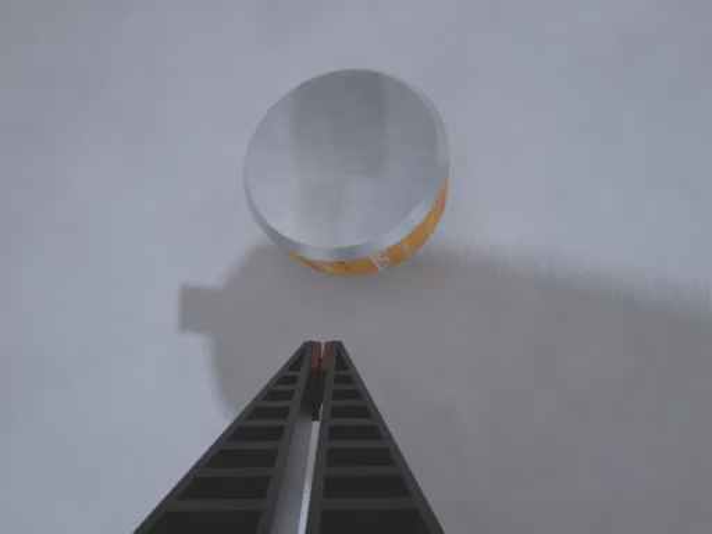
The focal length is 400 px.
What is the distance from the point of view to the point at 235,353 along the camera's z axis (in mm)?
181

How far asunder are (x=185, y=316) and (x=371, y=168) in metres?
0.12

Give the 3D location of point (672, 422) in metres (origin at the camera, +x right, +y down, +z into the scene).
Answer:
(0.113, 0.055, 0.141)

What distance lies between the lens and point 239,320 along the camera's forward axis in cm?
18.4

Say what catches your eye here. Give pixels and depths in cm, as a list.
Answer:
- can (349, 171): 15.2 cm

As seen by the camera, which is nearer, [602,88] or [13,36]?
[602,88]

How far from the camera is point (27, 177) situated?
234 millimetres

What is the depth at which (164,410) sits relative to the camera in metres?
0.18

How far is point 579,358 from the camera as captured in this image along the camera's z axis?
15.2 centimetres

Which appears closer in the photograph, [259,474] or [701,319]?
[259,474]

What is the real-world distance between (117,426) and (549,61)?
0.863 ft

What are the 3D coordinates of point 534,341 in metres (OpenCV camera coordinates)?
(0.071, 0.029, 0.157)

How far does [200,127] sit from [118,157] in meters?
0.05

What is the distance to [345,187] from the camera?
151mm

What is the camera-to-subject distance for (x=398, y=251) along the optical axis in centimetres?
15.5

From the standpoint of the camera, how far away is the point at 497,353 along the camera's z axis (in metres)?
0.16

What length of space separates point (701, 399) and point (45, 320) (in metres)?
0.29
